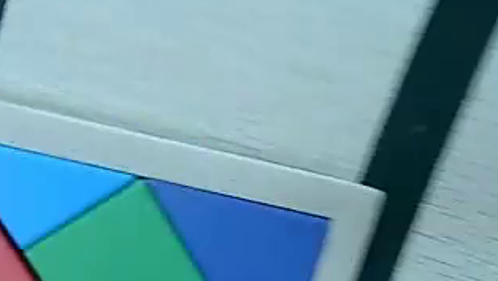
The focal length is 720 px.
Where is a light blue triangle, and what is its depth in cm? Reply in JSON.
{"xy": [35, 192], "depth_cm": 18.5}
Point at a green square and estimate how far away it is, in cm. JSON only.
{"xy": [119, 251], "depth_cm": 18.6}
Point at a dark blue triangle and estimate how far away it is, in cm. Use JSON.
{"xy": [254, 251], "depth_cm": 18.5}
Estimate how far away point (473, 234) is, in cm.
19.1
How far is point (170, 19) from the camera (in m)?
0.180
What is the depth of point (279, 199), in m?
0.187
